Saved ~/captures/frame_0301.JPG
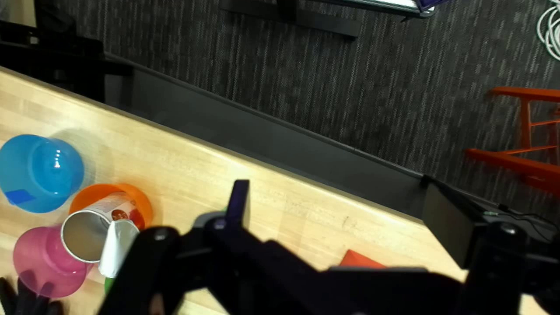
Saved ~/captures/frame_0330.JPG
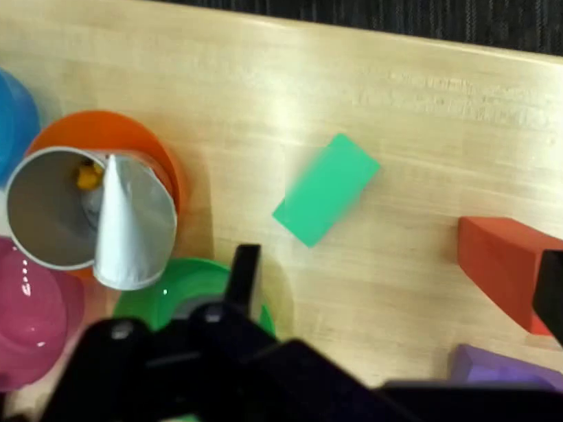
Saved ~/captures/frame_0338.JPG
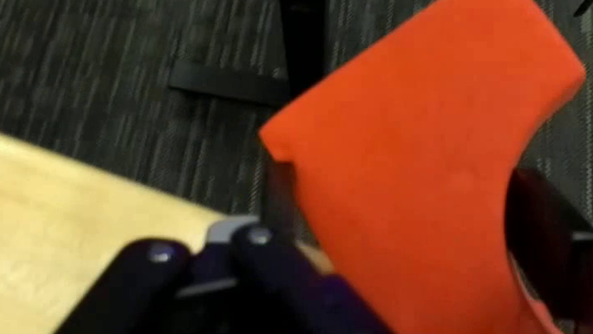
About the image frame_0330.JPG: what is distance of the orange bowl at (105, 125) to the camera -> Roughly 35.5 centimeters from the viewpoint.
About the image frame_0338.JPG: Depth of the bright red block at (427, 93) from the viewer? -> Roughly 15.2 centimeters from the viewpoint.
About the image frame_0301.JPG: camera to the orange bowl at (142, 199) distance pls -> Close to 49.7 centimeters.
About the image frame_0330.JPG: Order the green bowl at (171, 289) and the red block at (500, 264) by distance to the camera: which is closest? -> Looks like the red block.
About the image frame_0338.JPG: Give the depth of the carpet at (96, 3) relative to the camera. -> It's about 142.8 centimeters away.
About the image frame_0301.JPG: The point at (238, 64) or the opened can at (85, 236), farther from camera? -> The point at (238, 64) is more distant.
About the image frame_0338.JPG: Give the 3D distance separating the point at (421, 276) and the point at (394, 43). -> About 5.9 centimeters.
